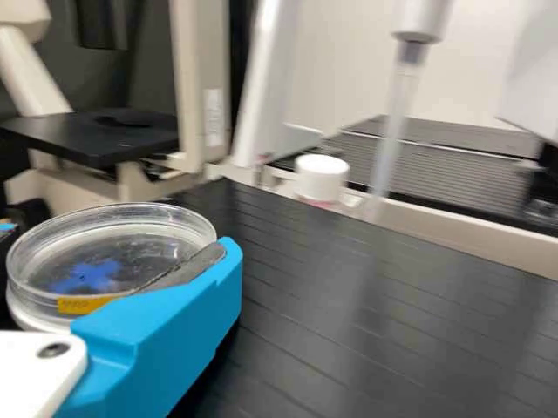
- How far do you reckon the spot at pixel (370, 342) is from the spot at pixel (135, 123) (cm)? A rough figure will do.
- 39 centimeters.
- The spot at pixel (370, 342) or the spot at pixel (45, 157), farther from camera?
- The spot at pixel (45, 157).
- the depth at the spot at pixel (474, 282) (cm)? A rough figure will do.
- 22 centimeters.
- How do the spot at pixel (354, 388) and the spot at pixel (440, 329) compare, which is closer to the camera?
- The spot at pixel (354, 388).
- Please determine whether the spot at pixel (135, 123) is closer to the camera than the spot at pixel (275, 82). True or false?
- False.
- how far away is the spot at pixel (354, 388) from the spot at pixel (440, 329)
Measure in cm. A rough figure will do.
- 6 centimeters.
